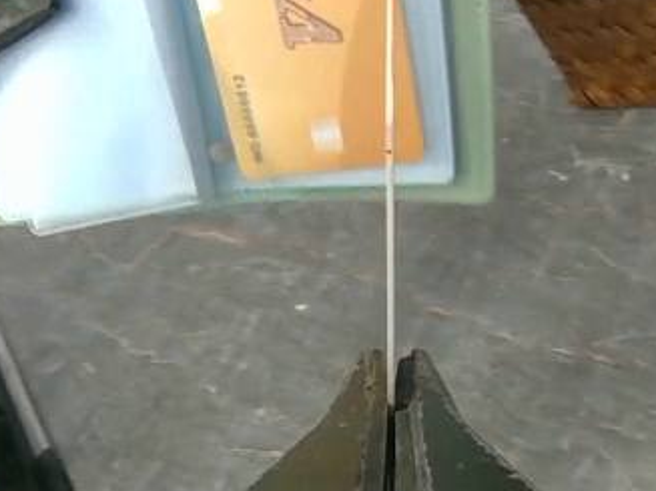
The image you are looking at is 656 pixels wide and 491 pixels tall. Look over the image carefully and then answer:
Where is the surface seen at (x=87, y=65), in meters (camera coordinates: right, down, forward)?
(-0.063, -0.048, 0.239)

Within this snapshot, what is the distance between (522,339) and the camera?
1.179 ft

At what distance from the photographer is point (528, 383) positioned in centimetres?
34.5

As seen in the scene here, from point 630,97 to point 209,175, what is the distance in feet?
0.72

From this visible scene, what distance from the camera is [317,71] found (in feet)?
0.75

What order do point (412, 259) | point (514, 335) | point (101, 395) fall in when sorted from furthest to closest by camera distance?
1. point (101, 395)
2. point (412, 259)
3. point (514, 335)

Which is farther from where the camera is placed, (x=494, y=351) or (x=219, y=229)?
(x=219, y=229)

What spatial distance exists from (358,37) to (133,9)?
59mm

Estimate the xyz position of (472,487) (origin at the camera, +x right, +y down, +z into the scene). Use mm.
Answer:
(15, 24, 85)

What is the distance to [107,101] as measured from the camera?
0.785ft

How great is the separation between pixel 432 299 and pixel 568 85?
4.70 inches

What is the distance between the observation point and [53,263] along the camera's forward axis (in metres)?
0.66

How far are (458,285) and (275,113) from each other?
186mm

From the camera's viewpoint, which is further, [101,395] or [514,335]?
[101,395]

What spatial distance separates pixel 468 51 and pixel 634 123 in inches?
7.53

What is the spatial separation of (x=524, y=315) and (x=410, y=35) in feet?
0.58

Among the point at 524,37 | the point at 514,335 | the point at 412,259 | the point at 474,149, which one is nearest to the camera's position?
the point at 474,149

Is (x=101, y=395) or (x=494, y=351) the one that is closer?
(x=494, y=351)

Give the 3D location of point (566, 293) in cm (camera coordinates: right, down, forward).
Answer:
(10.1, 2.0, 35.7)

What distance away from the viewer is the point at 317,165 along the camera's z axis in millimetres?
237

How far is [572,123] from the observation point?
1.338ft

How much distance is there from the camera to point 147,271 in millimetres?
572

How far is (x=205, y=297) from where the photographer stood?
1.693ft
